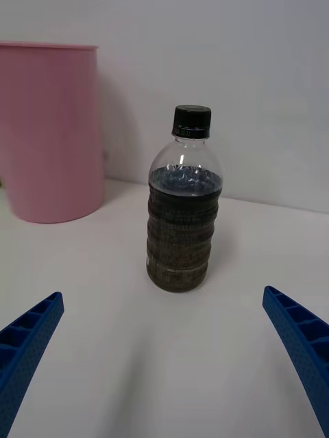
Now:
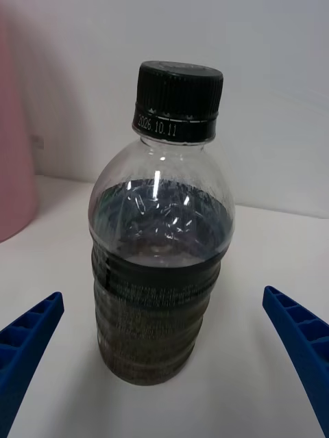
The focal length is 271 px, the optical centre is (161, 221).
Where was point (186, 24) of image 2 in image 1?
[209, 74]
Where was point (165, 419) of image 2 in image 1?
[185, 307]
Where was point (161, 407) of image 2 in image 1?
[183, 302]
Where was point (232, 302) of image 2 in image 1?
[236, 257]
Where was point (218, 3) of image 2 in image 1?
[231, 60]
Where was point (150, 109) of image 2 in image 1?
[179, 125]
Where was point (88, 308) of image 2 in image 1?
[140, 253]
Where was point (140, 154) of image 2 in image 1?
[175, 146]
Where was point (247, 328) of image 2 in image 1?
[245, 271]
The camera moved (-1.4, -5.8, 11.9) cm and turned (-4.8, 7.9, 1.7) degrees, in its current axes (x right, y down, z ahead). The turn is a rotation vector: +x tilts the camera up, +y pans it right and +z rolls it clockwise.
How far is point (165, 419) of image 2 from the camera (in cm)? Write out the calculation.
Match in image 1: (185, 307)
Lens distortion: too large to triangulate
Estimated depth ~ 16.4 cm
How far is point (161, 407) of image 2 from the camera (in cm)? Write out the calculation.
Match in image 1: (183, 302)
Lens distortion: too large to triangulate
Estimated depth ~ 16.9 cm
